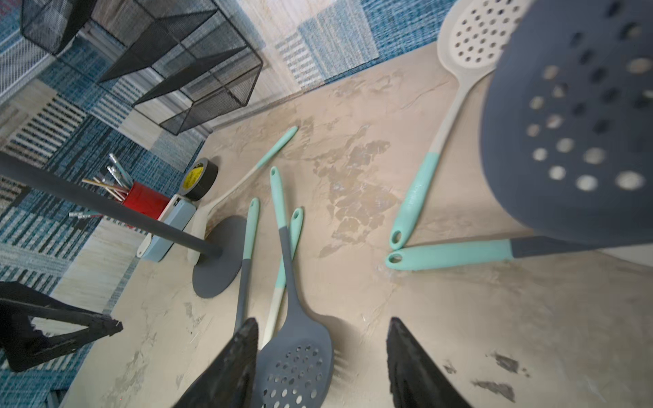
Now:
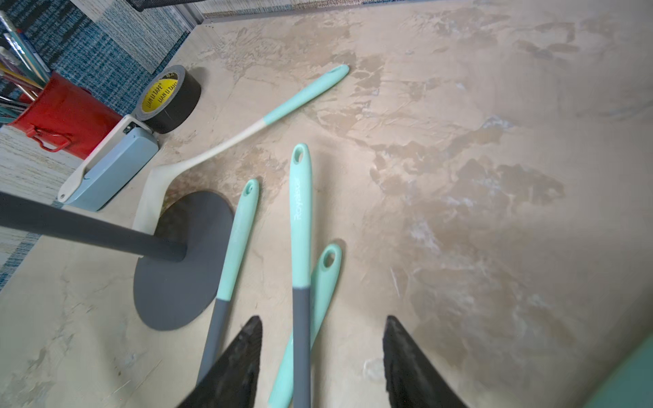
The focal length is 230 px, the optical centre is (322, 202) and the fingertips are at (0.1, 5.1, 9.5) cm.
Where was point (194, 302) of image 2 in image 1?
[230, 274]
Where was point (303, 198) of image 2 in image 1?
[278, 189]
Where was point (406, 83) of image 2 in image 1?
[325, 124]
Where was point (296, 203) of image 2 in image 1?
[274, 191]
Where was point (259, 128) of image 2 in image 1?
[253, 171]
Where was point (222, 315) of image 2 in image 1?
[247, 267]
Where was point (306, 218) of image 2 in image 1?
[280, 197]
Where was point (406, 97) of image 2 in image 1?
[326, 130]
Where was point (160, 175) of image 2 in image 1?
[203, 210]
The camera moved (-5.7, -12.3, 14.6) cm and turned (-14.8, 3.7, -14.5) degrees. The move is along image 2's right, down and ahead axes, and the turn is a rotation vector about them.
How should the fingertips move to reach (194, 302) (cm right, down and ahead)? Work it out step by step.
Same point in image 1: (230, 274)
Lens distortion: small
Without the rotation = (230, 274) rotated by (14.8, -3.7, 14.5) degrees = (208, 187)
Parallax in y = 187 − 302 = -115 px
Pixels from centre = 187 − 202 = -15 px
Depth = (focal length × move down − pixels from centre × move ahead) ÷ parallax = (230 × (-12.3) − (-15) × 14.6) ÷ (-115) = (-2829 − (-219)) ÷ (-115) = -2610 ÷ (-115) = 22.7 cm
Right of the camera ≈ -12.7 cm
Down from the camera ≈ 9.2 cm
Offset = (right, down, depth) − fingertips = (-12.7, 9.2, 22.7) − (0.1, 5.1, 9.5) = (-12.8, 4.1, 13.2) cm
If I closed now, would that point be between the fingertips? no
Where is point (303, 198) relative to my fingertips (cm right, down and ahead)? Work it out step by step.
Same point in image 1: (278, 189)
Lens distortion: small
Without the rotation = (278, 189) rotated by (14.8, -3.7, 14.5) degrees = (272, 113)
Parallax in y = 113 − 198 = -85 px
Pixels from centre = 113 − 202 = -89 px
Depth = (focal length × move down − pixels from centre × move ahead) ÷ parallax = (230 × (-12.3) − (-89) × 14.6) ÷ (-85) = (-2829 − (-1299.4)) ÷ (-85) = -1529.6 ÷ (-85) = 18.0 cm
Right of the camera = (x − centre x) × depth ÷ focal length = (303 − 322) × 18.0 ÷ 230 = -1.5 cm
Down from the camera = (y − centre y) × depth ÷ focal length = (198 − 202) × 18.0 ÷ 230 = -0.3 cm
Offset = (right, down, depth) − fingertips = (-1.5, -0.3, 18.0) − (0.1, 5.1, 9.5) = (-1.6, -5.4, 8.5) cm
If I closed now, would that point be between the fingertips? no
